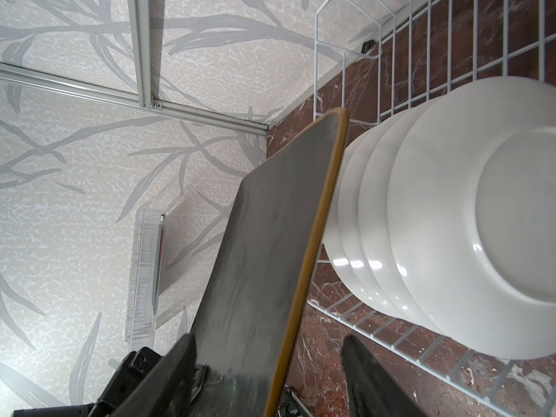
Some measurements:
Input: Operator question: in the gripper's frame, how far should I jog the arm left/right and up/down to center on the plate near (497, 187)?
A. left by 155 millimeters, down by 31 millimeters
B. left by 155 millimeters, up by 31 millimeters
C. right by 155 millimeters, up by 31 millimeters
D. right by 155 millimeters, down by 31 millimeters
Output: C
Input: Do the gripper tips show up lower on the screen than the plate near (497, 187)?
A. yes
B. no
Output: A
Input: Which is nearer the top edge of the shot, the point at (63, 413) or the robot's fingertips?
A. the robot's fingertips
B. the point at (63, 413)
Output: A
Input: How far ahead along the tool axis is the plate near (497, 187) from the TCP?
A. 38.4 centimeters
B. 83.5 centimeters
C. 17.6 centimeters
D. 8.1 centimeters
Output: D
